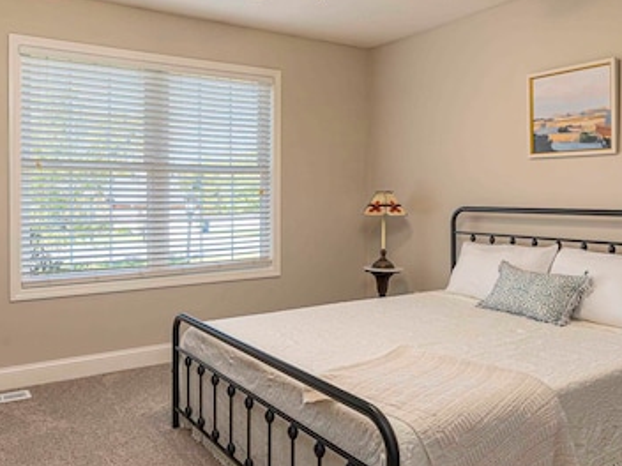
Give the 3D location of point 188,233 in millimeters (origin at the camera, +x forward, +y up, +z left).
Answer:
(4298, -12, 936)

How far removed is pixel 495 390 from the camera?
1924 mm

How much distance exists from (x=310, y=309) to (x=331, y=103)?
87.3 inches

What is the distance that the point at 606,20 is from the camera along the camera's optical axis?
3.49 meters

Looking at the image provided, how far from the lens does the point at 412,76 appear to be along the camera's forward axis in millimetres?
4747

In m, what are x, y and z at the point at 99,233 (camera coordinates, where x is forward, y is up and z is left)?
(3.90, -0.01, 1.47)

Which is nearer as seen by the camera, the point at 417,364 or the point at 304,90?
the point at 417,364

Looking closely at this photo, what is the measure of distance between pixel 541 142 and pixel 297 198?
1.87 meters

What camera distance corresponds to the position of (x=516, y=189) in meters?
3.97

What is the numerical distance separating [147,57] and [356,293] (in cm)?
261

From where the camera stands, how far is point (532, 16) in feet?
12.7

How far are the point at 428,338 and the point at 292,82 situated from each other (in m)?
2.70

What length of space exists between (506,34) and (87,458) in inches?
143

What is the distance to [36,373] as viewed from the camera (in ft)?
11.8

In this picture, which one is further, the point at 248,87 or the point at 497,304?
the point at 248,87

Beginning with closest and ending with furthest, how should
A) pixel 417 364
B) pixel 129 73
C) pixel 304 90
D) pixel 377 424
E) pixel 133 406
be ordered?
pixel 377 424, pixel 417 364, pixel 133 406, pixel 129 73, pixel 304 90

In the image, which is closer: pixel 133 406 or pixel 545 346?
pixel 545 346

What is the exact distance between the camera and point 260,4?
3.91m

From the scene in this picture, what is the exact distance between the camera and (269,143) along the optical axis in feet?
15.3

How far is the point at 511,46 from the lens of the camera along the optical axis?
400 cm

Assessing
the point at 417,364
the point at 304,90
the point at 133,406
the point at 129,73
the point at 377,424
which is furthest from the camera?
the point at 304,90

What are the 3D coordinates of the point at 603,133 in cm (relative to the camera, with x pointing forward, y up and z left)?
(349, 57, -168)

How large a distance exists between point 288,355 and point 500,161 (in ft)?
7.87
